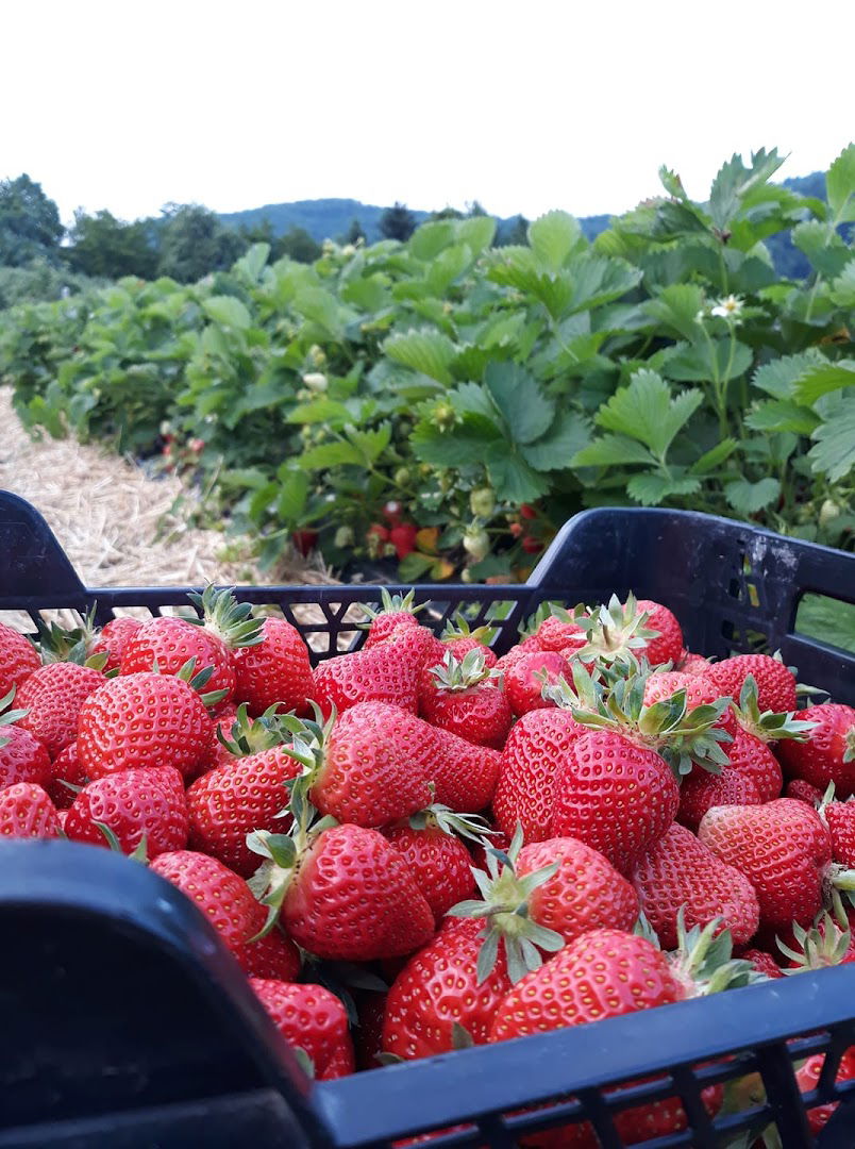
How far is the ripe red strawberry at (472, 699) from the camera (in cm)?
33.9
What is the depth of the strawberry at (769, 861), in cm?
28.5
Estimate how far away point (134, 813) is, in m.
0.242
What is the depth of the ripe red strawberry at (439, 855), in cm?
25.8
